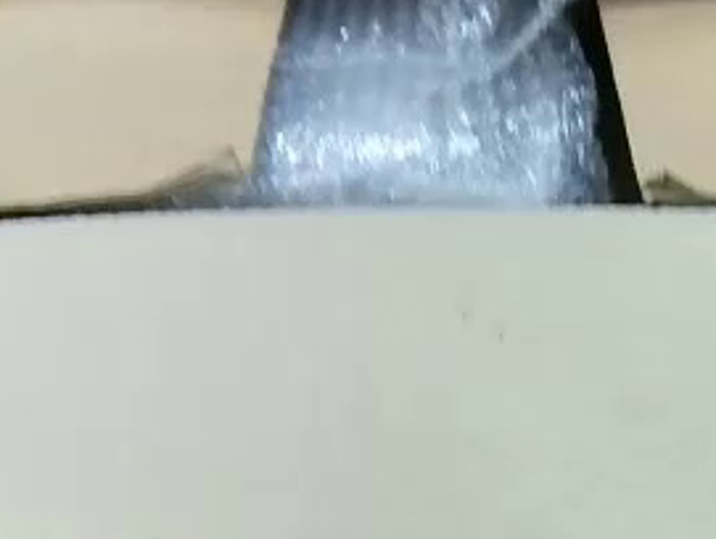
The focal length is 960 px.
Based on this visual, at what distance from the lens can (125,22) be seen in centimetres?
30.7

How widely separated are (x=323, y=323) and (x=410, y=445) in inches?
1.53

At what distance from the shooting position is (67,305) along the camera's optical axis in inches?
8.02

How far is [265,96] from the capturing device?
0.284 meters

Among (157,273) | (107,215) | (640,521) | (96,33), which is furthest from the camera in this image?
(96,33)

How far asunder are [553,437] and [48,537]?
0.298 ft

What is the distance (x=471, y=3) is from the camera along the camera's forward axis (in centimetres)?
31.8

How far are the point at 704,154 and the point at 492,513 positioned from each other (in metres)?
0.145

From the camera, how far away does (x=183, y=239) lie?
22.5 centimetres

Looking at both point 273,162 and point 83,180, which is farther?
point 273,162

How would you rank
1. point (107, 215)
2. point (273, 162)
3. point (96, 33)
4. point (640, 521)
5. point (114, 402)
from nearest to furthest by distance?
point (640, 521) → point (114, 402) → point (107, 215) → point (273, 162) → point (96, 33)

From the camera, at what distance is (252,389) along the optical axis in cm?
17.9

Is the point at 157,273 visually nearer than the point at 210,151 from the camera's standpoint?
Yes

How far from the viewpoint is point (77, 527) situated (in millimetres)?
157

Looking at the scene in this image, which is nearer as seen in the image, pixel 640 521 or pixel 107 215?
pixel 640 521

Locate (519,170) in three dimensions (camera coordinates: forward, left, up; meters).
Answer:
(0.281, -0.047, 0.030)

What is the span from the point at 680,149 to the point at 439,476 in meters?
0.141

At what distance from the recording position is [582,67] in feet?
1.023

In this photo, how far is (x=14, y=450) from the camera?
16.9cm

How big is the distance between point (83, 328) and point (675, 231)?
0.452ft

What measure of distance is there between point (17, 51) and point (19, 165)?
64mm

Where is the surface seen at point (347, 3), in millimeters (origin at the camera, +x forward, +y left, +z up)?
(324, 6, 92)

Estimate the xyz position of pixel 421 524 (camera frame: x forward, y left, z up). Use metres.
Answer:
(0.152, -0.010, -0.041)
